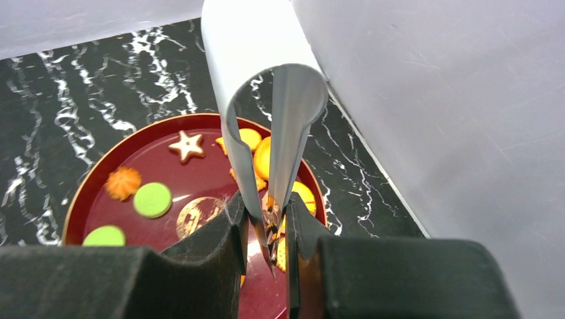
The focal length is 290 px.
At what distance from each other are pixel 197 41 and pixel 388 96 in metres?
0.331

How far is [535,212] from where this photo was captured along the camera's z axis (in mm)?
294

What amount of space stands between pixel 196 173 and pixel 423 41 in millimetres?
324

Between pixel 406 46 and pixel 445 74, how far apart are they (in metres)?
0.063

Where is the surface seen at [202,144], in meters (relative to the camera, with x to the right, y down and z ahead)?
(-0.114, -0.021, 0.413)

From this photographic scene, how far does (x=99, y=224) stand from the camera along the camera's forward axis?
0.346m

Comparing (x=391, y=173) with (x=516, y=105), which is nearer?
(x=516, y=105)

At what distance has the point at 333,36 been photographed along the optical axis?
19.42 inches

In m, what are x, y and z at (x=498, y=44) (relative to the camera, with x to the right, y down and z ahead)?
(0.203, -0.108, 0.271)

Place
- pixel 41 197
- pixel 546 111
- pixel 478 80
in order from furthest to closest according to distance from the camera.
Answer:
1. pixel 41 197
2. pixel 478 80
3. pixel 546 111

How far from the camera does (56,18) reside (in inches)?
17.02

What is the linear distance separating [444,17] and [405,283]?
354mm

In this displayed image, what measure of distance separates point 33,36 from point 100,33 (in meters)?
0.089

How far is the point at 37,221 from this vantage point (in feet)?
1.120

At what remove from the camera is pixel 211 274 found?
0.225ft

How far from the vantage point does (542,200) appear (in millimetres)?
285

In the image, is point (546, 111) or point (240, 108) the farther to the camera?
point (240, 108)

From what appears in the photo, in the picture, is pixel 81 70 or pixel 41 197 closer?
pixel 41 197

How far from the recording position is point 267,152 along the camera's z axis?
39.0cm

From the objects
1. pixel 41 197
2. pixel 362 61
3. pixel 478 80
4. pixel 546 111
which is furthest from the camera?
pixel 362 61

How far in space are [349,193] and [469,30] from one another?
0.781 ft

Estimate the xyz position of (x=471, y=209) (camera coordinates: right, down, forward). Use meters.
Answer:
(0.237, 0.063, 0.360)

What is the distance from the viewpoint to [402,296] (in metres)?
0.030
